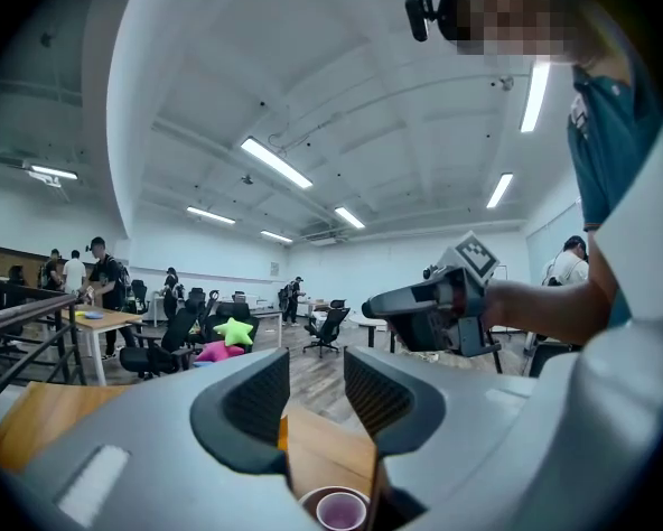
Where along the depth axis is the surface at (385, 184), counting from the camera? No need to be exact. 4.0 m
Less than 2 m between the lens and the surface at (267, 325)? no
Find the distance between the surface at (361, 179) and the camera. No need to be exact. 3.8 m
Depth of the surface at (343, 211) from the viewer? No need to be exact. 3.6 m
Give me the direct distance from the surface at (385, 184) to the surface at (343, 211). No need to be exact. 1.5 m
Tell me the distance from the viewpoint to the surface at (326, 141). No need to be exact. 2.7 m
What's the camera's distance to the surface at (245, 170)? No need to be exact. 2.9 m
